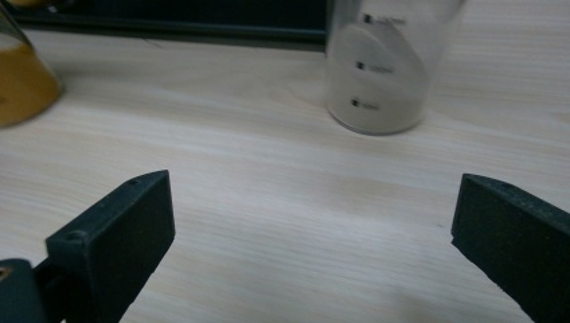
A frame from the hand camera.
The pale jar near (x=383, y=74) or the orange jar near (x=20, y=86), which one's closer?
The pale jar.
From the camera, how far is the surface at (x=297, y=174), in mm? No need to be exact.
About 147 millimetres.
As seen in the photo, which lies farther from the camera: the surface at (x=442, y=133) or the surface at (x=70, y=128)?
The surface at (x=70, y=128).
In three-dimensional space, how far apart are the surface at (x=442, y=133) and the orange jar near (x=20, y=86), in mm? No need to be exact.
About 252 millimetres.
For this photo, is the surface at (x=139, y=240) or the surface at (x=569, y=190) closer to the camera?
The surface at (x=139, y=240).
